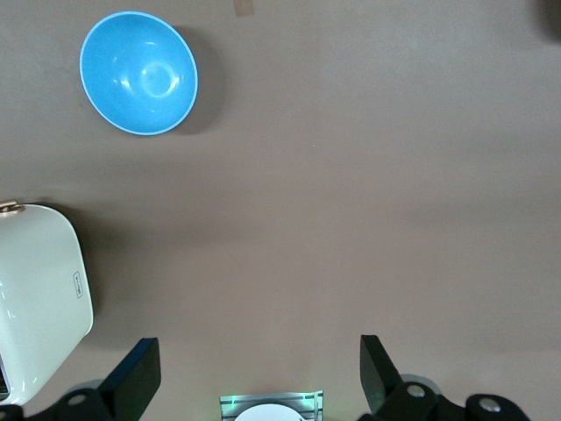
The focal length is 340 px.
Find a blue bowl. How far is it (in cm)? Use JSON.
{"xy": [137, 63], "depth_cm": 43.3}
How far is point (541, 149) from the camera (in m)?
0.499
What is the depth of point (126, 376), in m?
0.118
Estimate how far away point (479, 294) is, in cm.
57.9
